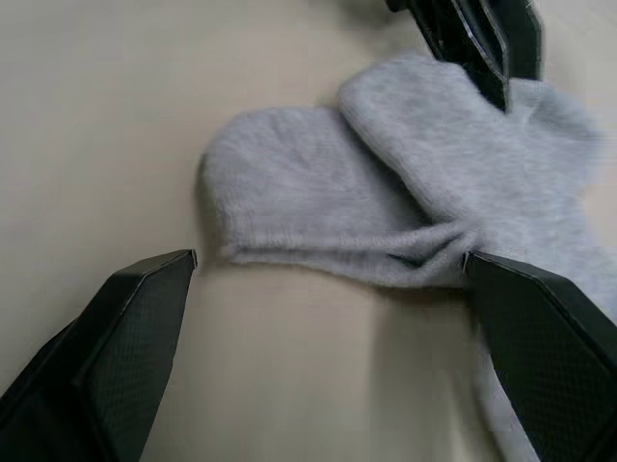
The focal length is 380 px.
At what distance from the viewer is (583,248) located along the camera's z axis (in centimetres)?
12.4

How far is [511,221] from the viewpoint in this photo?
0.12 meters

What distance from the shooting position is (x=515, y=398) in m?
0.08

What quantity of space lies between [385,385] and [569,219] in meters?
0.09

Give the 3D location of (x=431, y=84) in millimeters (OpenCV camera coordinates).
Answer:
(44, -52, 135)

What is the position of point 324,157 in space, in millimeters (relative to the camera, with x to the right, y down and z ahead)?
(5, -23, 124)

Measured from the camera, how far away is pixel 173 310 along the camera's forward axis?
0.271 ft

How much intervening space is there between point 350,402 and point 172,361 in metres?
0.05

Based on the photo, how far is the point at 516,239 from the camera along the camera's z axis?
114 mm

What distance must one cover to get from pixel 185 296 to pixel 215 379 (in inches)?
0.83

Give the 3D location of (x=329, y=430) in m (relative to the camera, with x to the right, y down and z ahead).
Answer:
(0.005, 0.049, 0.092)

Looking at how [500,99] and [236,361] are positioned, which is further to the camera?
[500,99]

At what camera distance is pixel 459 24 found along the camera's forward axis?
15.9 cm

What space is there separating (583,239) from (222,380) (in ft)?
0.41

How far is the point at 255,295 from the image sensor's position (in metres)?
0.10

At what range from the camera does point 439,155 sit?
4.88 inches

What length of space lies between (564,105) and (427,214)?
9.5 centimetres

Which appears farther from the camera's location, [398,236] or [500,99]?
[500,99]

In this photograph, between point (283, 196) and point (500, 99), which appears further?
point (500, 99)

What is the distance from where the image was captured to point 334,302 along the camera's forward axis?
0.348 feet
